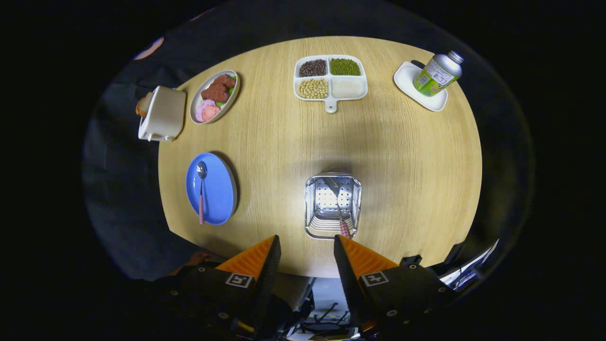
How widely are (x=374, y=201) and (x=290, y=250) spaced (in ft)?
0.760

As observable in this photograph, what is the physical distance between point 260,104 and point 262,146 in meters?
0.117

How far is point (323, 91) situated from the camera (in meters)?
0.265

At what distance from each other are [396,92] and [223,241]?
2.083 feet

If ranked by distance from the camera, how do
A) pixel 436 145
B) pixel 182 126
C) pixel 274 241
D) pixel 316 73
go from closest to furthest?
pixel 274 241
pixel 436 145
pixel 316 73
pixel 182 126

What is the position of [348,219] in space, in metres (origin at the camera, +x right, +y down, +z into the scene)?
(0.077, 0.090, 0.273)

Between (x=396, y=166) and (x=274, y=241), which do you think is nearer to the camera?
(x=274, y=241)

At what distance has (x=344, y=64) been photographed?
24.6 centimetres

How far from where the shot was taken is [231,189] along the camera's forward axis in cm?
31.2

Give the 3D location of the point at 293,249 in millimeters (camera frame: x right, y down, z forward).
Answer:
(-31, 198, 330)

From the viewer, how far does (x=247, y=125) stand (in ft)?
1.074

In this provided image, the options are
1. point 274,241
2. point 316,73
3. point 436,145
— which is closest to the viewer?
point 274,241

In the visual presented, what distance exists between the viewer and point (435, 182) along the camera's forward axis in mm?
236

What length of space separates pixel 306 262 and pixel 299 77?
49.3 centimetres

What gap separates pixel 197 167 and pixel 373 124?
45.5cm

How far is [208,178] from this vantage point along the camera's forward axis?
0.364 m

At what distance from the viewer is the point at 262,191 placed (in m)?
0.331

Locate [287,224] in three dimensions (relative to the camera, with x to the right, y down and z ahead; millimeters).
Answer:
(-43, 121, 326)

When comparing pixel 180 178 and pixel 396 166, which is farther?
pixel 180 178

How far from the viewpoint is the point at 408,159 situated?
24.9 cm

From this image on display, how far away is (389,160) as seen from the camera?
0.853ft

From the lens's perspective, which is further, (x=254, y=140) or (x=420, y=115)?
(x=254, y=140)

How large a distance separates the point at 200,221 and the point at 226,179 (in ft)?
0.541
